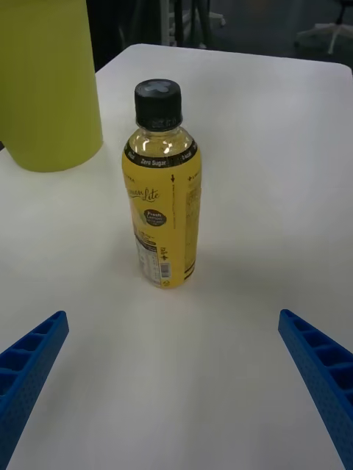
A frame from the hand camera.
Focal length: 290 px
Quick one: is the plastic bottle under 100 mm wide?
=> yes
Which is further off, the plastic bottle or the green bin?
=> green bin
